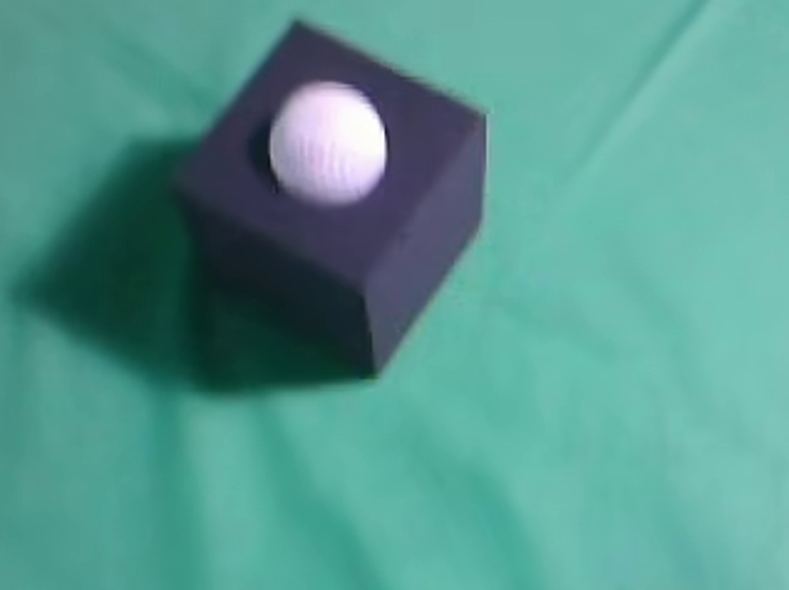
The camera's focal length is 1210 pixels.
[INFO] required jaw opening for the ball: 4.0 cm.
